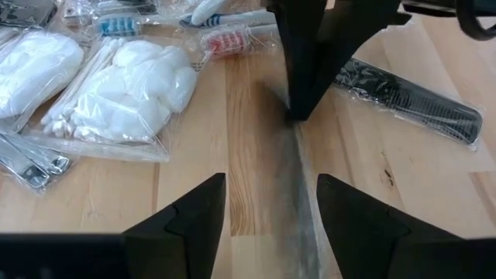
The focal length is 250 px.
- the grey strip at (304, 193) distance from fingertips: 0.05 metres
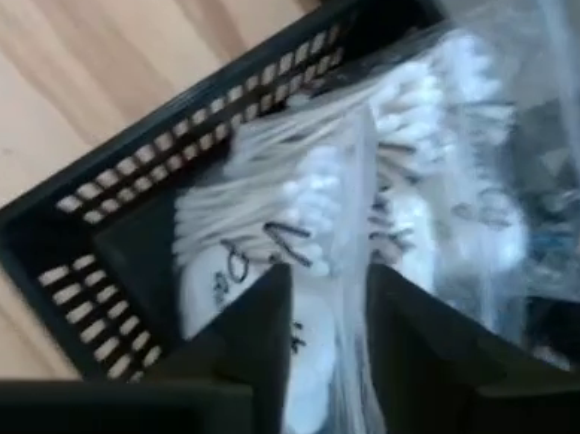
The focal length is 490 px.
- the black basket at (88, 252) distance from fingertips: 0.11 metres
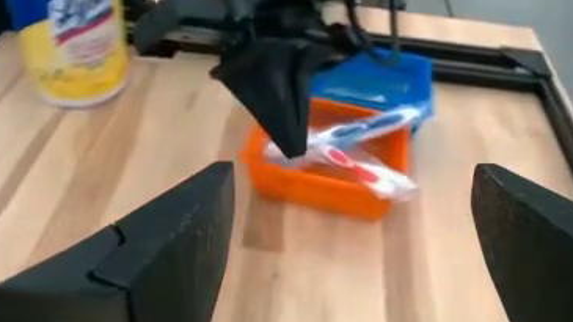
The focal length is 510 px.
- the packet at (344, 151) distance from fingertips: 0.38 metres
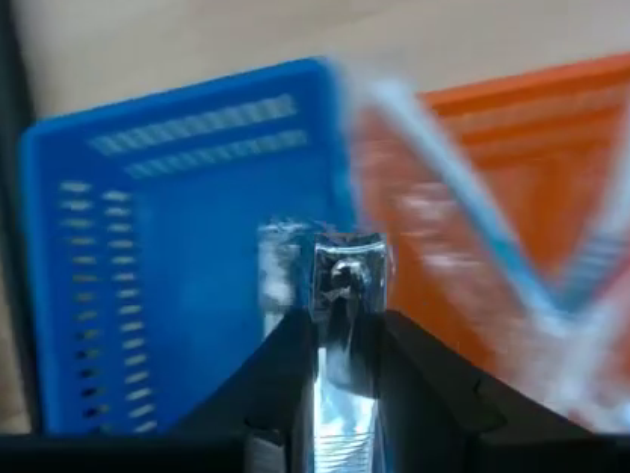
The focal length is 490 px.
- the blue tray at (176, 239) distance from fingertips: 0.13 metres
